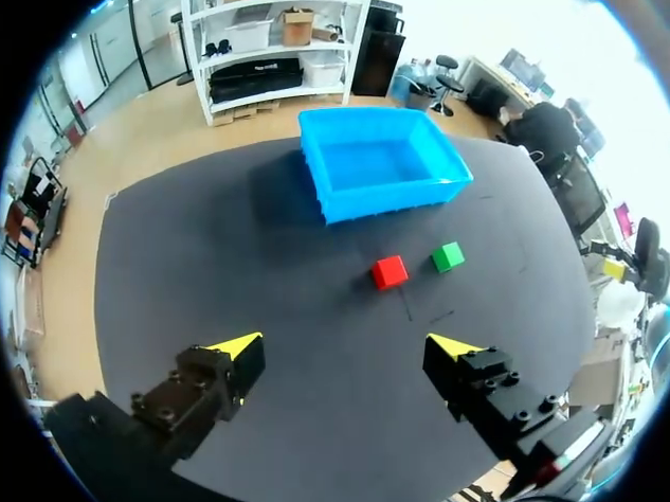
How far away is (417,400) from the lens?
21.7cm

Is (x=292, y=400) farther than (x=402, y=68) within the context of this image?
No

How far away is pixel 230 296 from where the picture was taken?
246 millimetres

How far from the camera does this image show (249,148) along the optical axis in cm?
33.8

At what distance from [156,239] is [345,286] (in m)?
0.29

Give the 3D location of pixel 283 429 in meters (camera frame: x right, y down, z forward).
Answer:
(-0.062, 0.204, 0.191)

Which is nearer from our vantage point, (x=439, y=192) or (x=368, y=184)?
(x=439, y=192)

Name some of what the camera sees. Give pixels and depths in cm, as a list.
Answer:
- red cube (390, 272): 24.8 cm

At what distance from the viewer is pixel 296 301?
0.831 ft

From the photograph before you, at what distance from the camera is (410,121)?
1.106ft

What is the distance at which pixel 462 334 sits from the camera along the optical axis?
0.26 meters

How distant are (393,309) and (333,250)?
105 millimetres

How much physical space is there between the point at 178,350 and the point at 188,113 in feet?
6.91

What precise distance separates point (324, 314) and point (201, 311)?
0.15 m

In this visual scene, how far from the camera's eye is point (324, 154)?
33.5cm

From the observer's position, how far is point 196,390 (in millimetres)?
52

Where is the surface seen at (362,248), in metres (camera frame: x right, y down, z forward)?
(0.036, -0.003, 0.287)

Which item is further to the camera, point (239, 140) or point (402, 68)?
point (402, 68)
